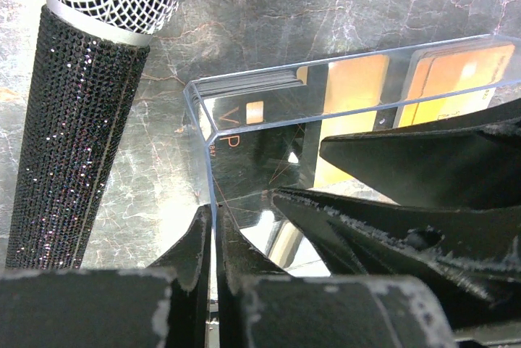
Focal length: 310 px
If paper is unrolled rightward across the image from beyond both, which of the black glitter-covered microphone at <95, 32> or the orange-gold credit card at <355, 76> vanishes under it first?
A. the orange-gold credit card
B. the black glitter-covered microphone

B

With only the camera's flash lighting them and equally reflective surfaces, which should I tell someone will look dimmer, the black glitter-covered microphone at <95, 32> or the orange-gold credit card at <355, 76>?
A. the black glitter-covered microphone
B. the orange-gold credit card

B

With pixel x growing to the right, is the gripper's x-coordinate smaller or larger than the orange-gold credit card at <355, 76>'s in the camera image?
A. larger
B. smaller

B

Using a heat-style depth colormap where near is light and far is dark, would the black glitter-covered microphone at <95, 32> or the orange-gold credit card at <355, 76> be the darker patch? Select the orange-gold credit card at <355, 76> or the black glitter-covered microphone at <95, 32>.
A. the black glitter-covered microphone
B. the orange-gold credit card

B

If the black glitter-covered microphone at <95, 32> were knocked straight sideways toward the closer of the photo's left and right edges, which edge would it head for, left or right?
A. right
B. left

B

